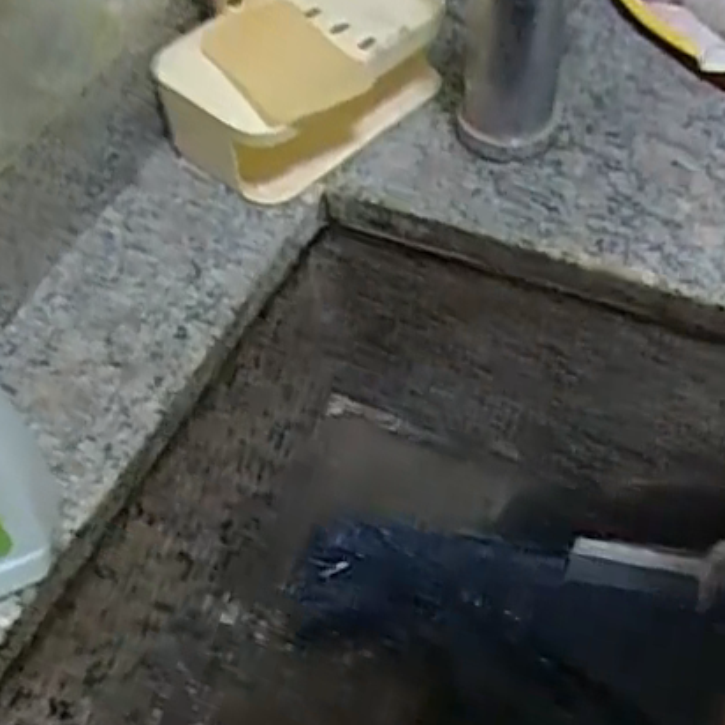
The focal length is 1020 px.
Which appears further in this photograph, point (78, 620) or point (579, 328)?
point (579, 328)

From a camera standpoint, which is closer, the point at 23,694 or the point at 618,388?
the point at 23,694

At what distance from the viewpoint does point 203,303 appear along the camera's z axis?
45.6 cm

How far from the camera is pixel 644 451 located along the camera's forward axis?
544 mm

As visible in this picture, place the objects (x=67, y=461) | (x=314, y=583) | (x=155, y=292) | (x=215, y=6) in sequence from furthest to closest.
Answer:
(x=314, y=583)
(x=215, y=6)
(x=155, y=292)
(x=67, y=461)

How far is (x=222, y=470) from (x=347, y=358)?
0.396 ft

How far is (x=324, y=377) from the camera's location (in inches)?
24.41

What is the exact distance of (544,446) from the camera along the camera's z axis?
22.93 inches

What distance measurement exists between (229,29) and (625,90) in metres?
0.202

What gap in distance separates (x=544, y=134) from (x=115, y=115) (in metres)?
0.203

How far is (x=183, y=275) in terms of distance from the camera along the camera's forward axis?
1.531 ft

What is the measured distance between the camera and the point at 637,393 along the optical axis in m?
0.517

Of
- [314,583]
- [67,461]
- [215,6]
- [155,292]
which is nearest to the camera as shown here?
[67,461]

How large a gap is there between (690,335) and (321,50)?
218mm

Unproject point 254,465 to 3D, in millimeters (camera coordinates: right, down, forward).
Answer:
(-59, 56, 556)

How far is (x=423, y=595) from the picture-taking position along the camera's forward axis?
1.818 ft

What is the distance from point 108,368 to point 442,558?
0.230m

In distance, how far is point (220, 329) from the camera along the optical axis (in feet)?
1.466

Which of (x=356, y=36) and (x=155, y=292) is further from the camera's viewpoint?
(x=356, y=36)

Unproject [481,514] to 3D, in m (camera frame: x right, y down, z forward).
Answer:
(0.076, 0.097, 0.645)

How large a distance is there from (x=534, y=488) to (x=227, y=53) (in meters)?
0.301

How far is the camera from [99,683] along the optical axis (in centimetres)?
47.0

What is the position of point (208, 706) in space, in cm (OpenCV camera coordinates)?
(-8.2, 18.3, 53.6)
